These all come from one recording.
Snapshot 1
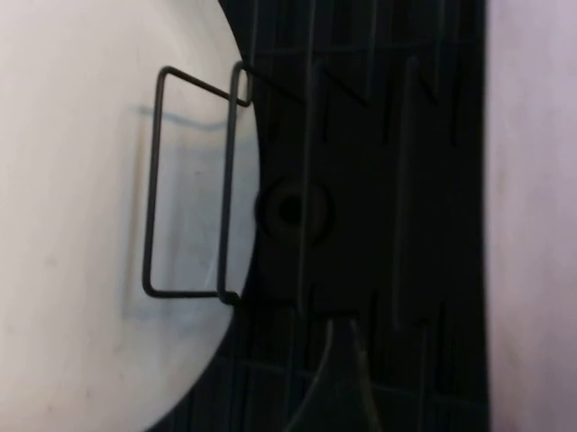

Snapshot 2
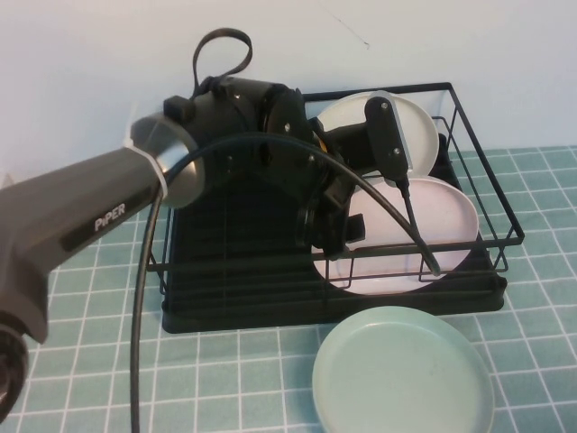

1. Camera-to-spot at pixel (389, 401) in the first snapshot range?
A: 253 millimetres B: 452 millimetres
A
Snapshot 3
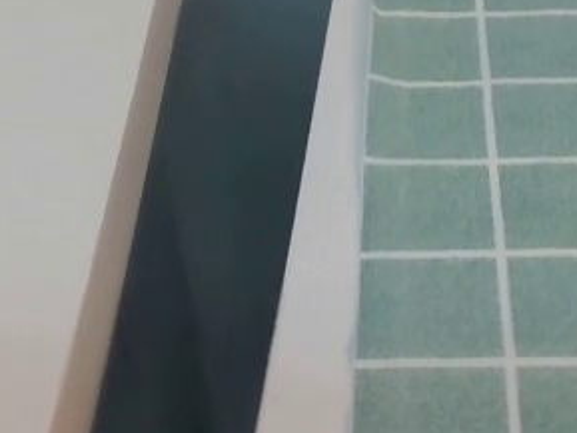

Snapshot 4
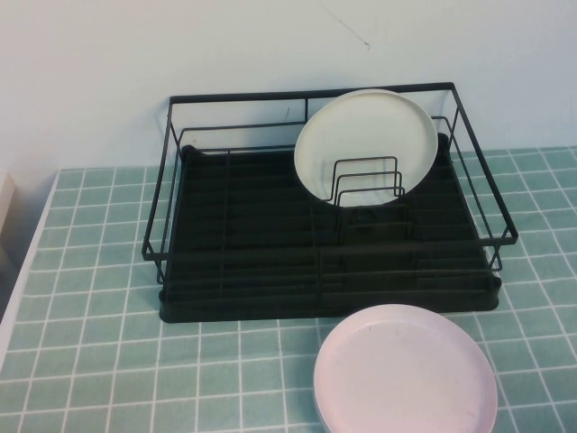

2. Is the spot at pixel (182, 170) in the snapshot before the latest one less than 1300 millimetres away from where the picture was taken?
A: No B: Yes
B
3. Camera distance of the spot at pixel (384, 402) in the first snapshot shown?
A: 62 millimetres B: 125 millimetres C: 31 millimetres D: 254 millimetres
D
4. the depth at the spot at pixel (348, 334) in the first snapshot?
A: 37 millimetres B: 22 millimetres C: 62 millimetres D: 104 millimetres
D
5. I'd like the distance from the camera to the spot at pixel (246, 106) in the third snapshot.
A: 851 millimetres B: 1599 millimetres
A
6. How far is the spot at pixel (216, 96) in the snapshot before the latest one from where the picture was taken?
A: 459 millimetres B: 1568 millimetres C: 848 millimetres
C
